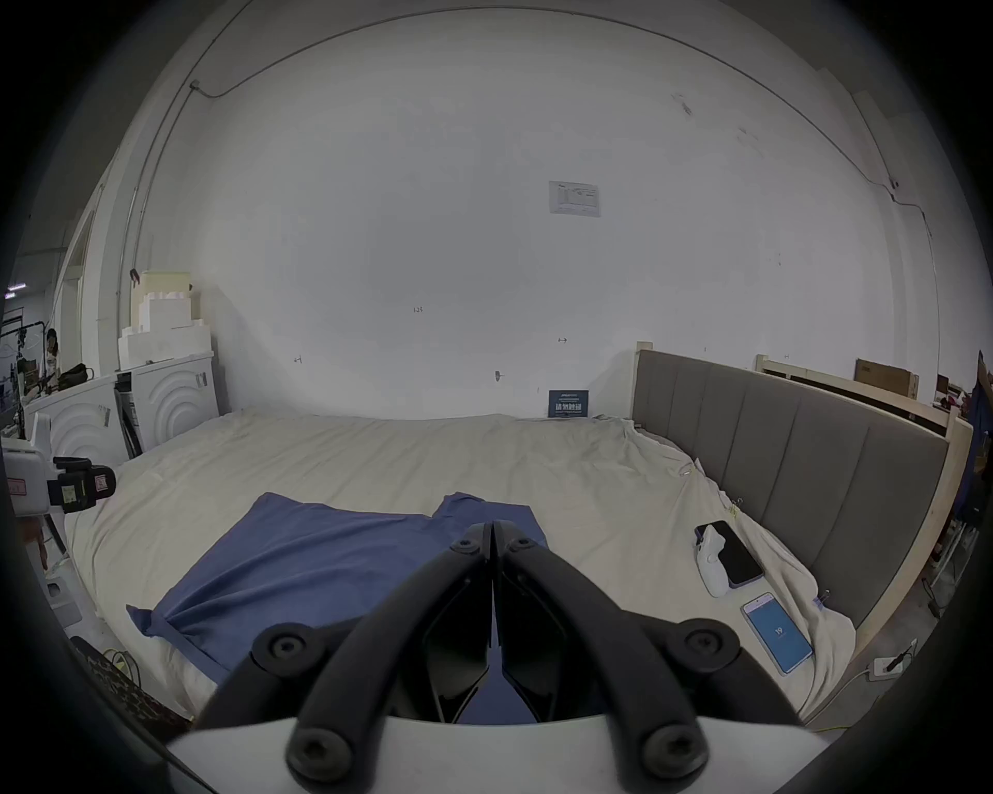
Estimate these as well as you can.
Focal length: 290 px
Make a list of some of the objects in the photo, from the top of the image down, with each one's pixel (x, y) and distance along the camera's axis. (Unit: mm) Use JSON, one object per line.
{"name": "white paper notice", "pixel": [565, 197], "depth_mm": 1047}
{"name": "dark blue sign card", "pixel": [561, 403], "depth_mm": 1252}
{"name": "white handheld device", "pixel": [713, 574], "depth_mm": 331}

